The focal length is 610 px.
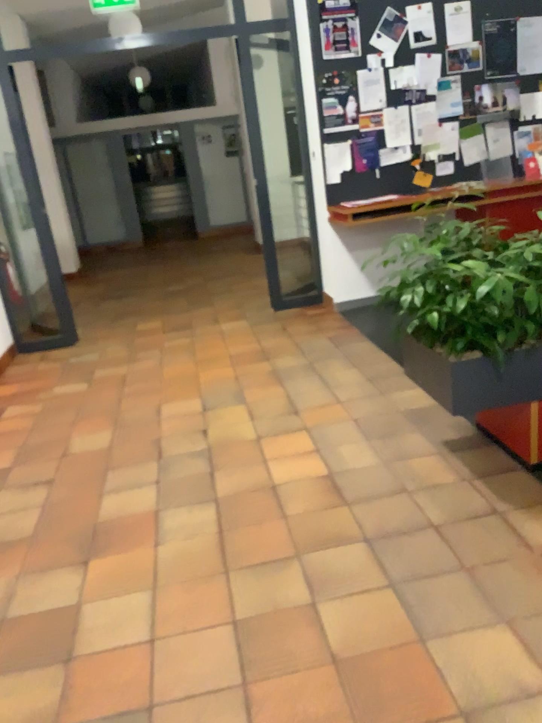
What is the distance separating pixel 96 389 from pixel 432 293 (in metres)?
2.62

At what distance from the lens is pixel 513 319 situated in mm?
2117

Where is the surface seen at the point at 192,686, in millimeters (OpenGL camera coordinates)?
(-211, -900, -1639)

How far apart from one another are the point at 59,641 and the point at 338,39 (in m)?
4.43

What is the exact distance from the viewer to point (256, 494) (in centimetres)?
256

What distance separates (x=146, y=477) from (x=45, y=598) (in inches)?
32.0

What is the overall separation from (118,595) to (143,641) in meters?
0.26

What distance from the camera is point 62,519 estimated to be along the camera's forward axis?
8.40 feet

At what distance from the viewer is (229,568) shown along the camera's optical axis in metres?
2.11

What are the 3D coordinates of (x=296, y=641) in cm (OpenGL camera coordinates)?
(8, -83, -175)

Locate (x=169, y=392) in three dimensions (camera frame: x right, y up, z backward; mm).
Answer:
(-640, -249, -3863)

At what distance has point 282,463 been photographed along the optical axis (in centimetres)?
279

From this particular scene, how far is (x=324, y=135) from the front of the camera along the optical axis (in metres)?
4.82

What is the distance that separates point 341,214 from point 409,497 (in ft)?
9.51

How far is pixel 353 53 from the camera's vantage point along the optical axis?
4648 millimetres

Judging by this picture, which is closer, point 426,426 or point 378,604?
point 378,604

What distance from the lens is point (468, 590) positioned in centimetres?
185

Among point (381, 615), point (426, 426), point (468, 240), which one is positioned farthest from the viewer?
point (426, 426)

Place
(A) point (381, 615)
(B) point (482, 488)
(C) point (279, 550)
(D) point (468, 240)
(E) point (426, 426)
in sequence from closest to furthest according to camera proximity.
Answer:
(A) point (381, 615)
(C) point (279, 550)
(B) point (482, 488)
(D) point (468, 240)
(E) point (426, 426)

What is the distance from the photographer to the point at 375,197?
4812 mm

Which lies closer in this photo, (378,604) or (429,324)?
(378,604)

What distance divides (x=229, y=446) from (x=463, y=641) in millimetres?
1584
